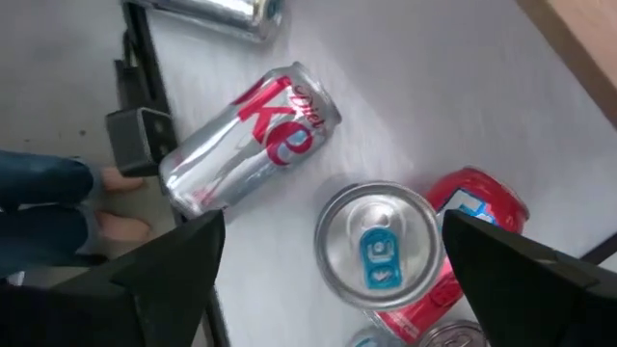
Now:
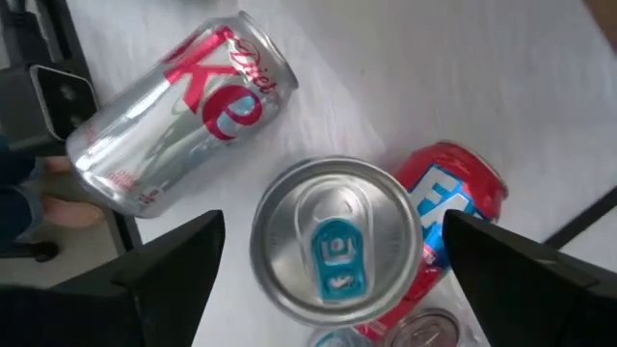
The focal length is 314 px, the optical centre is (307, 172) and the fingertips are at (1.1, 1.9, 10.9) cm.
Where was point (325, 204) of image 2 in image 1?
[369, 216]
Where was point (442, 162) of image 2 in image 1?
[468, 185]
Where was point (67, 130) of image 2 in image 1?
[159, 156]
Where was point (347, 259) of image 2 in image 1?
[387, 258]
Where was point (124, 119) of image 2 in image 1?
[204, 148]
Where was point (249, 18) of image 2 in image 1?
[302, 68]
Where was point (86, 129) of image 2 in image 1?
[175, 156]
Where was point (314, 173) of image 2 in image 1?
[361, 193]
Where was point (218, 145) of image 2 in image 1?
[275, 169]
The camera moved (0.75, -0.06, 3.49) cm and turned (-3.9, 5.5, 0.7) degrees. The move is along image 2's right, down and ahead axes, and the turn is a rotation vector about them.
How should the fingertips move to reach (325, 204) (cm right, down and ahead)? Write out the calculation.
Same point in image 1: (369, 216)
Lens distortion: small
Corrected for the turn = (369, 216) rotated by (3.9, -5.5, -0.7) degrees = (338, 193)
Shift in x = 338 − 325 = 13 px
Pixels from centre = 338 − 307 = 31 px
Depth = (focal length × move right − pixels from centre × move ahead) ÷ shift = (314 × 0.75 − 31 × 3.49) ÷ 13 = (235.5 − 108.19) ÷ 13 = 127.31 ÷ 13 = 9.8 cm
Right of the camera = (x − centre x) × depth ÷ focal length = (325 − 307) × 9.8 ÷ 314 = 0.6 cm
Down from the camera = (y − centre y) × depth ÷ focal length = (204 − 172) × 9.8 ÷ 314 = 1.0 cm
Offset = (right, down, depth) − fingertips = (0.6, 1.0, 9.8) − (1.1, 1.9, 10.9) = (-0.5, -0.9, -1.1) cm
Between the fingers? maybe
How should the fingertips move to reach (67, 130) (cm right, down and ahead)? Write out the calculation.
Same point in image 1: (159, 156)
Lens distortion: small
Corrected for the turn = (159, 156) rotated by (3.9, -5.5, -0.7) degrees = (119, 135)
Shift in x = 119 − 67 = 52 px
Pixels from centre = 119 − 307 = -188 px
Depth = (focal length × move right − pixels from centre × move ahead) ÷ shift = (314 × 0.75 − (-188) × 3.49) ÷ 52 = (235.5 − (-656.12)) ÷ 52 = 891.62 ÷ 52 = 17.1 cm
Right of the camera ≈ -13.2 cm
Down from the camera ≈ -2.3 cm
Offset = (right, down, depth) − fingertips = (-13.2, -2.3, 17.1) − (1.1, 1.9, 10.9) = (-14.3, -4.2, 6.2) cm
Between the fingers? no
